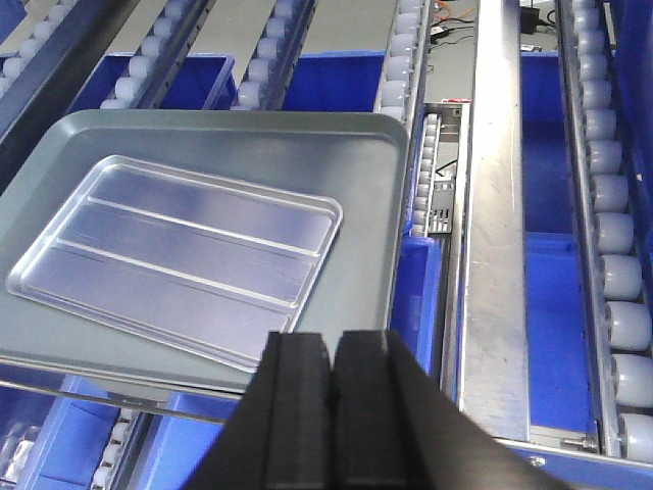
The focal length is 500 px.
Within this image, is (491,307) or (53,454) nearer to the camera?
(491,307)

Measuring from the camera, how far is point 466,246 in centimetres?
34.6

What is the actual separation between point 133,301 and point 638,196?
39.7 cm

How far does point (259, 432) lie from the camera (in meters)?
0.079

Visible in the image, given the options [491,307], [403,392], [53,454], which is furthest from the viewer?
[53,454]

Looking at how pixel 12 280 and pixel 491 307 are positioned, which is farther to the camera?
pixel 12 280

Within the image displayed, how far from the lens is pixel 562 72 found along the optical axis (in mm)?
526

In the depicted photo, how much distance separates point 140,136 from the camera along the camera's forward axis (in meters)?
0.514

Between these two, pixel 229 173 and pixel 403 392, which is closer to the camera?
pixel 403 392

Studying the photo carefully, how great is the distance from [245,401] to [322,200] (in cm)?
32.6

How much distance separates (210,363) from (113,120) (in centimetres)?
31.0

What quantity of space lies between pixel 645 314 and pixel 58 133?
1.785 feet

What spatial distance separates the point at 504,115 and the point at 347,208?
0.153 m

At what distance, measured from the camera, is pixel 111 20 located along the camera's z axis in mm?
647

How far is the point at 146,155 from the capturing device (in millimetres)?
494

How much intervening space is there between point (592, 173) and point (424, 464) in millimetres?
413

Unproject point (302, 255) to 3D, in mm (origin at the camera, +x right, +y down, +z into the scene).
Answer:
(-19, 22, 389)

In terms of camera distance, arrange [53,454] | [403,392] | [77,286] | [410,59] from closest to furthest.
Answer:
1. [403,392]
2. [77,286]
3. [410,59]
4. [53,454]

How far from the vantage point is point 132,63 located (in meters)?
0.593

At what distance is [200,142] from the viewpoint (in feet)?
1.614

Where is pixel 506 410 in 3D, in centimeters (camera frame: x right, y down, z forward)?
(10.1, 10.3, 28.1)

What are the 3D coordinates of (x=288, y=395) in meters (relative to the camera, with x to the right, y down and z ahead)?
(-0.007, 0.030, 0.088)

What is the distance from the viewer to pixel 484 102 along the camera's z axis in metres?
0.432
